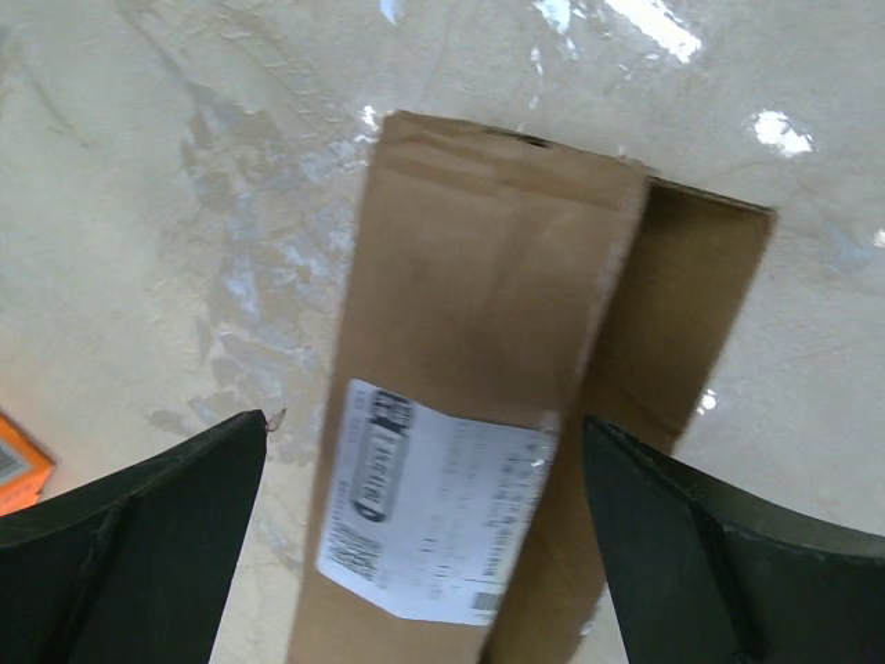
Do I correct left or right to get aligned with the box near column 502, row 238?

right

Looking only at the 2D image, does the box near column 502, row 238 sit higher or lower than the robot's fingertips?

higher

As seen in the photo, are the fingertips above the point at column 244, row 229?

no

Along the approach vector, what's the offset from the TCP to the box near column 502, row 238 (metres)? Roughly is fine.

0.02 metres

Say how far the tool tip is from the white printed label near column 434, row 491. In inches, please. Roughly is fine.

1 inch

